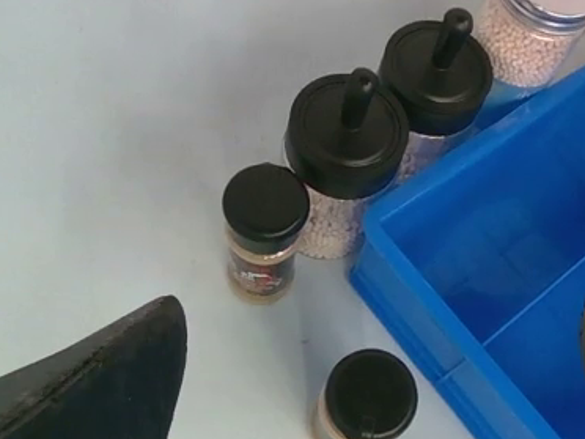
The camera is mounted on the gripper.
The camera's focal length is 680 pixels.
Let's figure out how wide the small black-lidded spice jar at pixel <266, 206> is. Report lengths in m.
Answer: 0.034 metres
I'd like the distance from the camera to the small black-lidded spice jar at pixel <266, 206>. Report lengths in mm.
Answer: 319 millimetres
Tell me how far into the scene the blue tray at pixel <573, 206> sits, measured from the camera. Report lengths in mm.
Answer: 471 millimetres
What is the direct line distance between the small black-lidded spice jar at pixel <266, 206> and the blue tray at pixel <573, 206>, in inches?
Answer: 9.5 inches
